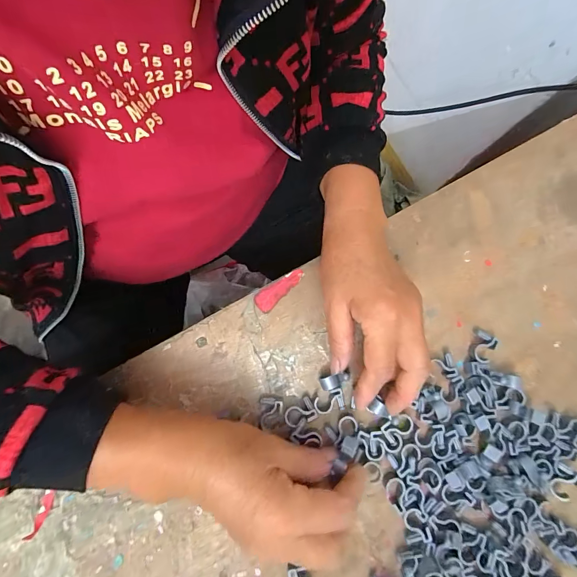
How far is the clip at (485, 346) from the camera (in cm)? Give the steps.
Edges: (478, 327), (478, 361)
Real size ≈ 3.0 cm
Apparent size = 361 - 327 = 34 px
Focal length ≈ 320 px
Distance from the camera = focal length × real size / apparent size = 320 × 3.0 / 34 = 28.2 cm
